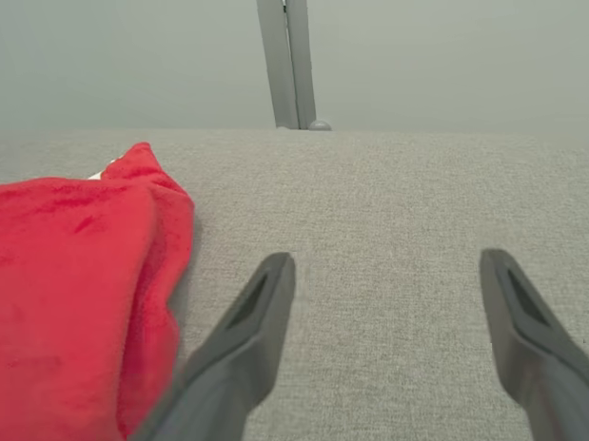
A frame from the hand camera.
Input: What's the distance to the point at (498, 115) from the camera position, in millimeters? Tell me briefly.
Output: It's roughly 711 mm from the lens.
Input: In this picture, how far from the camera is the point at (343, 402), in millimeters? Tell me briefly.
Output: Close to 199 mm.
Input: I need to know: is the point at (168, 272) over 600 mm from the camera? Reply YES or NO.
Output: NO
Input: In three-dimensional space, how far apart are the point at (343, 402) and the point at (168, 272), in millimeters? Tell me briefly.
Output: Around 112 mm, point to point.
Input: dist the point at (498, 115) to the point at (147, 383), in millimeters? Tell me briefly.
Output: Around 682 mm, point to point.
